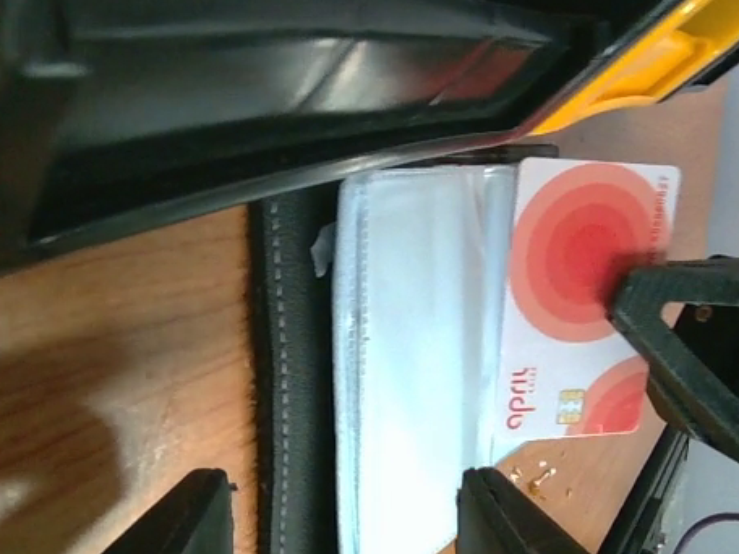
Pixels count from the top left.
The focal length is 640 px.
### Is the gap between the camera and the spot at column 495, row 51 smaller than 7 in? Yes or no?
yes

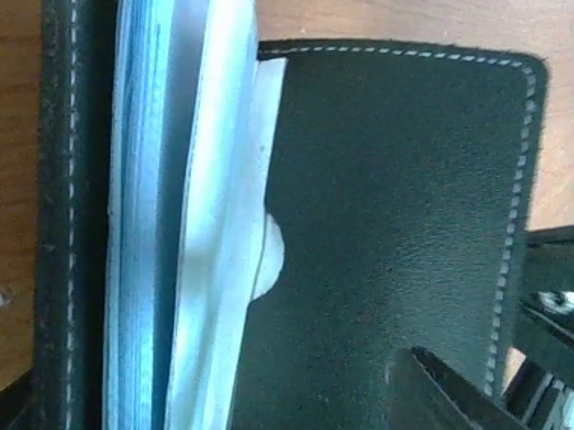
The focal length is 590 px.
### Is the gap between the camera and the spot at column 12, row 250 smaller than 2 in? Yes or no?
no

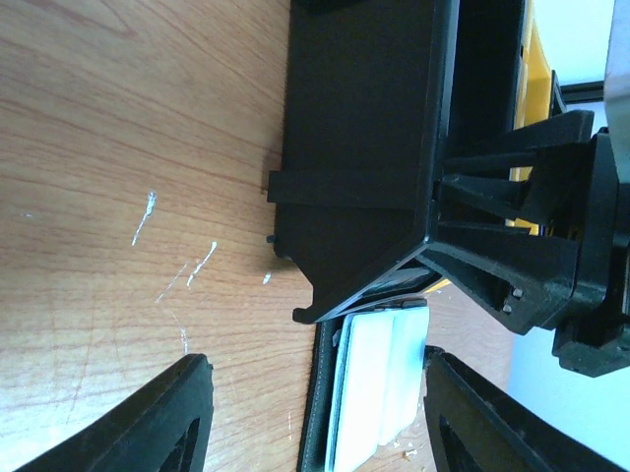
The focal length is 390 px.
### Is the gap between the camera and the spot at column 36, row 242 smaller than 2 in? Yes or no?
no

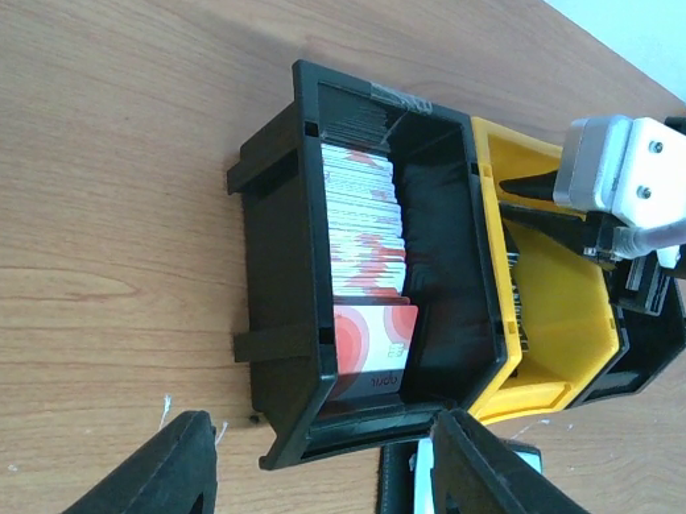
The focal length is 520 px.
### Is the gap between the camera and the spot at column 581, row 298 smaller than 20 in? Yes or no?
yes

